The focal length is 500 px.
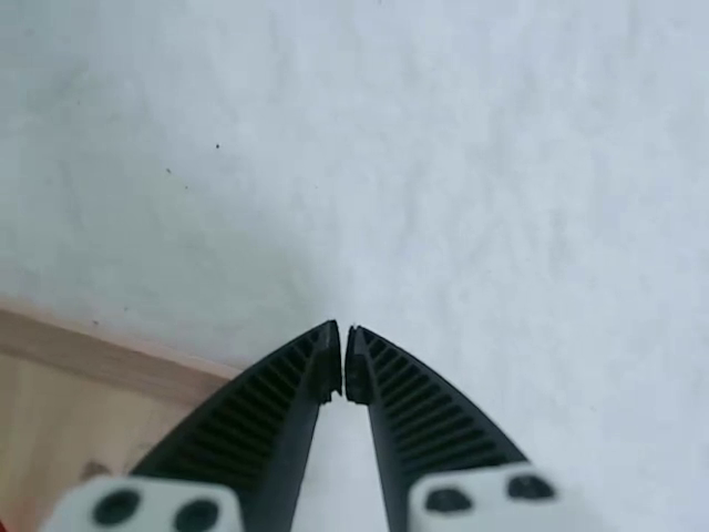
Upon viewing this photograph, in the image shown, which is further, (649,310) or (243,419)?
(649,310)

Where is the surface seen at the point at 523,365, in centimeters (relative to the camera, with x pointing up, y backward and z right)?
(-2.9, -14.7, 4.6)

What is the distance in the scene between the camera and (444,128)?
13.7 cm

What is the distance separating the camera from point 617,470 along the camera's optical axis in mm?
153

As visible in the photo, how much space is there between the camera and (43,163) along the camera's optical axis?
0.430 feet

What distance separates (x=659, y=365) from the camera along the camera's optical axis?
0.493 ft

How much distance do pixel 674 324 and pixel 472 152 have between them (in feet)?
0.261

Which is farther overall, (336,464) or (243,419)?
(336,464)

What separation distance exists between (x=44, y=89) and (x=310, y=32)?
0.230ft

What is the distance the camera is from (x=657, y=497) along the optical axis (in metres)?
0.156

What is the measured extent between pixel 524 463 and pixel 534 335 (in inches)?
2.73

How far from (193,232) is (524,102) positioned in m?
0.097

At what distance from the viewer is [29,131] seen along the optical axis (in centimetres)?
13.0

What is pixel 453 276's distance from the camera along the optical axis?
0.143 metres

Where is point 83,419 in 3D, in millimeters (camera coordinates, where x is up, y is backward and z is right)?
(-42, -139, -78)

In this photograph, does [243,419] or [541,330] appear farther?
[541,330]

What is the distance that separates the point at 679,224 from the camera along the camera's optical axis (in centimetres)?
14.5

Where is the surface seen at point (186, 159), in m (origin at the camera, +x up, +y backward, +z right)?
(0.029, -0.133, -0.048)

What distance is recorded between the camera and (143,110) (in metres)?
0.131

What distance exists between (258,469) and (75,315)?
8.3 cm

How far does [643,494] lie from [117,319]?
16.5 cm
